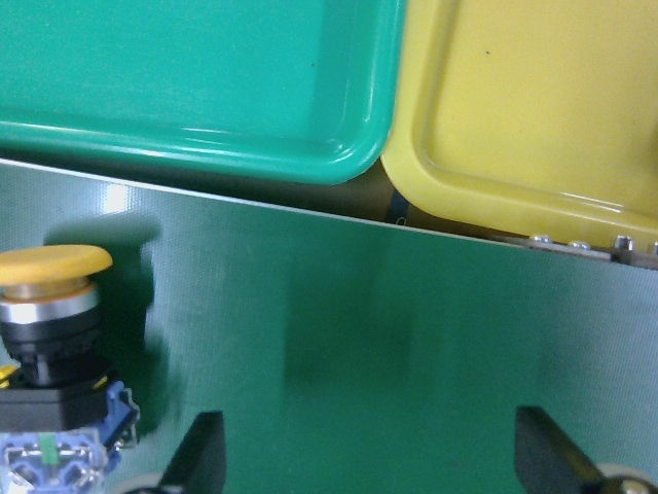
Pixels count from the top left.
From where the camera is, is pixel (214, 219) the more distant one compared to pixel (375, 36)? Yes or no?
No
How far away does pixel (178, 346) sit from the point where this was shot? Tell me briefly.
Close to 16.9 centimeters.
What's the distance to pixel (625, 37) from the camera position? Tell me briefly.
The depth is 22.9 centimeters.
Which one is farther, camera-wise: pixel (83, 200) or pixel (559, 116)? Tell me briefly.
The farther one is pixel (559, 116).
